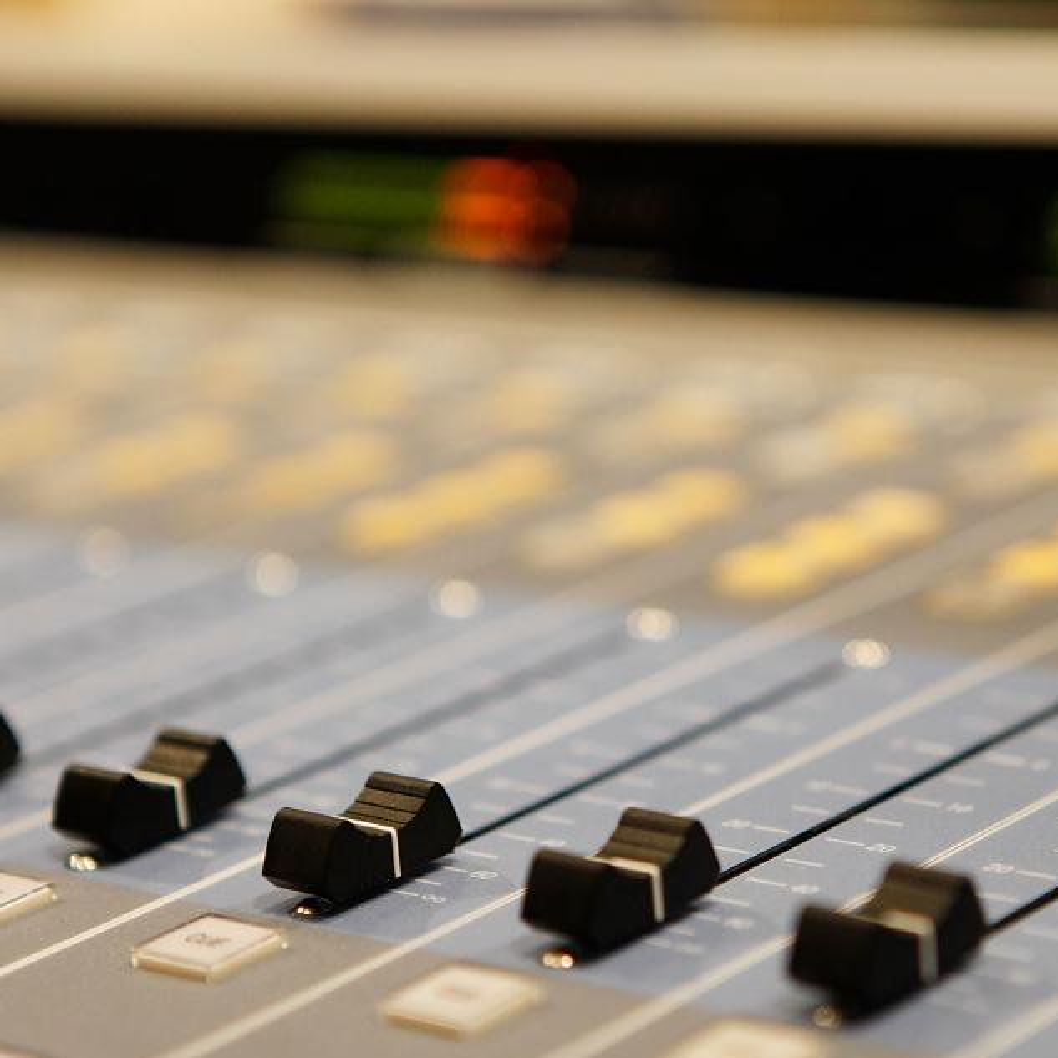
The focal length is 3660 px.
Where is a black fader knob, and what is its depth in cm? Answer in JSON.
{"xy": [890, 940], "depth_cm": 37.6}
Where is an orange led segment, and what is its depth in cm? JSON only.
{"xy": [505, 211], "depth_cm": 70.1}
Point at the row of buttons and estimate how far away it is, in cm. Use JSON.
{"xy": [1045, 567], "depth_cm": 51.2}
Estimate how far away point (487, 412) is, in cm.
62.7
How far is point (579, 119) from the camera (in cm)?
68.0
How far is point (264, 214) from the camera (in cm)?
74.2
